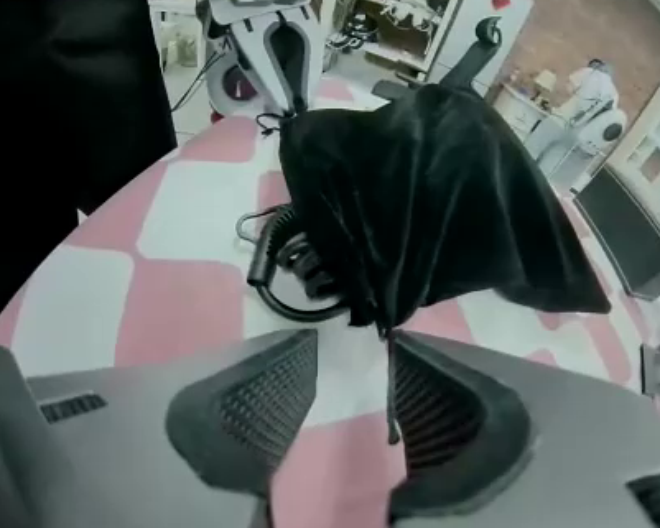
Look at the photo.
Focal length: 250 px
**Question:** Depth ordering question: the spot at pixel [219, 217] in front of the spot at pixel [171, 66] relative to the camera? Return JSON.
**Answer:** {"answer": true}

**Question:** Depth ordering question: the spot at pixel [532, 321] in front of the spot at pixel [507, 86] relative to the camera? Return JSON.
**Answer:** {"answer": true}

**Question:** Depth ordering question: the spot at pixel [471, 331] in front of the spot at pixel [188, 349] relative to the camera? Return JSON.
**Answer:** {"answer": false}

**Question:** How long would a straight line from the spot at pixel [330, 89] to the spot at pixel [188, 349] be, in centimeters? Return JSON.
**Answer:** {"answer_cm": 38.5}

**Question:** What's the z-distance of the spot at pixel [330, 89] from the camera, in centimeters? Return JSON.
**Answer:** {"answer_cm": 32.8}

